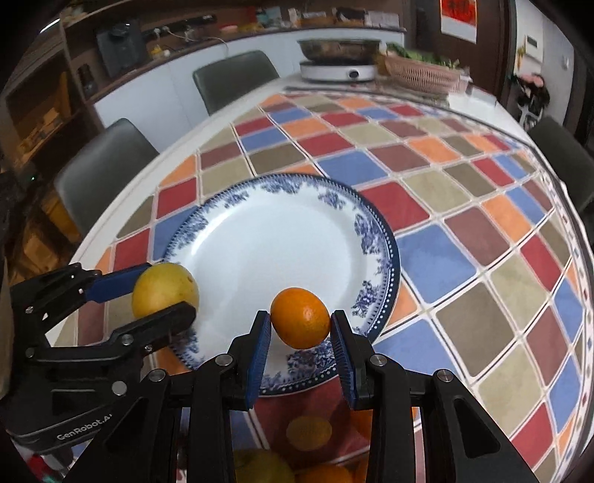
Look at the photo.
nearest to cam (the small orange @ [300, 317]|the blue-and-white plate @ [271, 233]): the small orange
the small orange @ [300, 317] grip opening: 2.9 centimetres
3D distance between the blue-and-white plate @ [271, 233] and the small orange @ [300, 317]: 11.7 centimetres
the yellow-green round fruit @ [166, 284] camera depth: 12.5 centimetres
